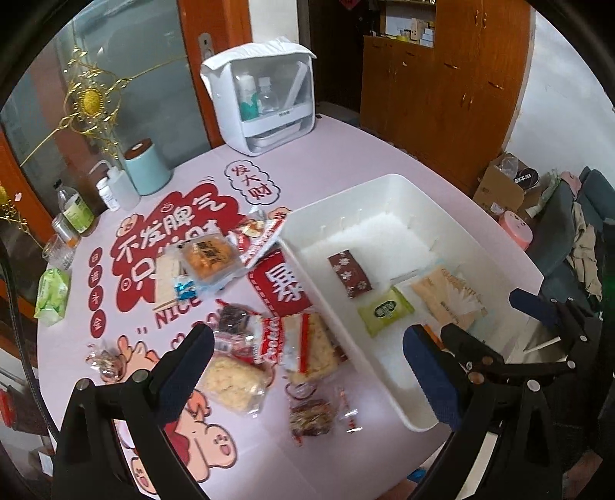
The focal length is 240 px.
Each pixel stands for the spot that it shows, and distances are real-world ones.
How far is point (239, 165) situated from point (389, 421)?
2.096 ft

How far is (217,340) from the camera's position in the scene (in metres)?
0.319

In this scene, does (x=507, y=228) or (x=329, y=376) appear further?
(x=507, y=228)

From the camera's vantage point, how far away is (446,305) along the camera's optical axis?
277 millimetres

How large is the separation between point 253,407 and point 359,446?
148mm

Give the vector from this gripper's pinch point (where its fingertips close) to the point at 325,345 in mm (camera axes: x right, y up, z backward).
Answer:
(25, -71, -150)

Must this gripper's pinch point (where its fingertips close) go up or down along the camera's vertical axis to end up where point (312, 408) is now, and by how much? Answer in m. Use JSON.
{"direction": "down", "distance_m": 0.138}

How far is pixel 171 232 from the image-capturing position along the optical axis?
453 millimetres

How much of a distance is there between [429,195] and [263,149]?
0.448 m

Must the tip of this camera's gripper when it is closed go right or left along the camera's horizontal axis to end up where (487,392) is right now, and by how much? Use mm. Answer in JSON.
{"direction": "right", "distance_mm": 62}

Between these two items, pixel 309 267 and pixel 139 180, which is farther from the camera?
pixel 139 180

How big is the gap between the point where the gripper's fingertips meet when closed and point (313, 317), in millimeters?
183

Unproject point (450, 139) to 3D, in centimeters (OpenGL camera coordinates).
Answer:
(114.2, 95.6, -143.3)

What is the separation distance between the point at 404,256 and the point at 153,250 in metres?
0.495

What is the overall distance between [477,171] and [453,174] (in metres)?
0.234

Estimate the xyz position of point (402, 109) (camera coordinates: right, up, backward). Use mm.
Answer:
(839, 1317, -1625)

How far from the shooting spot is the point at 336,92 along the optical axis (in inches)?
102.69

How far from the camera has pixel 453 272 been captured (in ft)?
1.155

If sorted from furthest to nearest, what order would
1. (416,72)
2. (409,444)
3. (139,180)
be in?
(416,72)
(139,180)
(409,444)

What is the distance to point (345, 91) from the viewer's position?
248.6cm

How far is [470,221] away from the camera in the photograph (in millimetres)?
432

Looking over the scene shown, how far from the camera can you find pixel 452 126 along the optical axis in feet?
4.403

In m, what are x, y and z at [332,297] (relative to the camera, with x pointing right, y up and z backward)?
(0.040, -0.054, -0.350)

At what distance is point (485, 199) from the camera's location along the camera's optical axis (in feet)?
4.155

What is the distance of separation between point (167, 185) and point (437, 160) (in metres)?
1.966

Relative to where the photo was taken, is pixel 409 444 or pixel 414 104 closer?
pixel 409 444

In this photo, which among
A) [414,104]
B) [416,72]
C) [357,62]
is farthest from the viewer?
[357,62]
